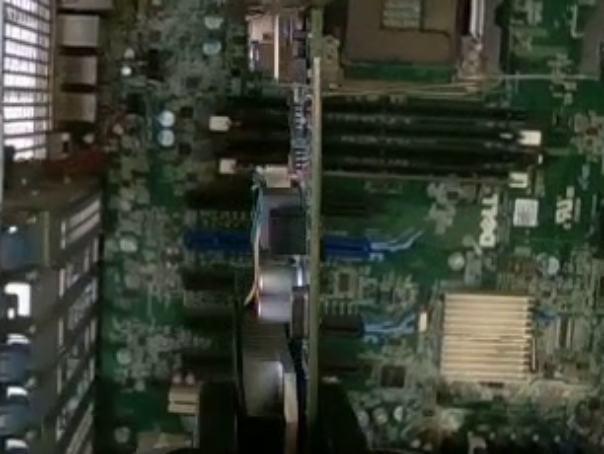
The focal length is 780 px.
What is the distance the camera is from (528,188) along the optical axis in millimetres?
395

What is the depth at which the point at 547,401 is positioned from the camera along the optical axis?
0.41 m

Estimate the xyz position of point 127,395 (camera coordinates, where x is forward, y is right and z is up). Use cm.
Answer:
(40.0, -9.1, -8.7)

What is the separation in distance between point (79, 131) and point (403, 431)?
22.1 cm

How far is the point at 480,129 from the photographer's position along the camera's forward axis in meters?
0.39

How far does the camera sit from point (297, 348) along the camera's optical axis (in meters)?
0.15

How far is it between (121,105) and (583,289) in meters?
0.25

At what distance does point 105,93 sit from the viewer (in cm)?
37.3

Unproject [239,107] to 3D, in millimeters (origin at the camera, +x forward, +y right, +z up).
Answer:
(375, -31, 58)

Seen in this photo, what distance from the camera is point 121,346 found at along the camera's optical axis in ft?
1.30

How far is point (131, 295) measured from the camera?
39.2 cm

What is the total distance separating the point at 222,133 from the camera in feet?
1.21

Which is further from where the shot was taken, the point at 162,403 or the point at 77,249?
the point at 162,403

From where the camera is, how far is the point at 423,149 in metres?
0.39

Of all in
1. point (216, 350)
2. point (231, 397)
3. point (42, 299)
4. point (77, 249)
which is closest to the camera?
point (231, 397)

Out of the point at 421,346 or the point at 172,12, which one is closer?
the point at 172,12

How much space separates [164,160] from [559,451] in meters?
0.25

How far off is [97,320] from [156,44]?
14.3 cm

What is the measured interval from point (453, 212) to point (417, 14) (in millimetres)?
98

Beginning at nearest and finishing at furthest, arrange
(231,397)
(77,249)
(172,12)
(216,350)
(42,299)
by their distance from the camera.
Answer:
1. (231,397)
2. (42,299)
3. (77,249)
4. (172,12)
5. (216,350)

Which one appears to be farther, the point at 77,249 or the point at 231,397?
the point at 77,249

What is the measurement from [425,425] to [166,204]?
0.566 ft

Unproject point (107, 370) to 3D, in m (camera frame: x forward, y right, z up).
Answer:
(0.398, -0.101, -0.074)
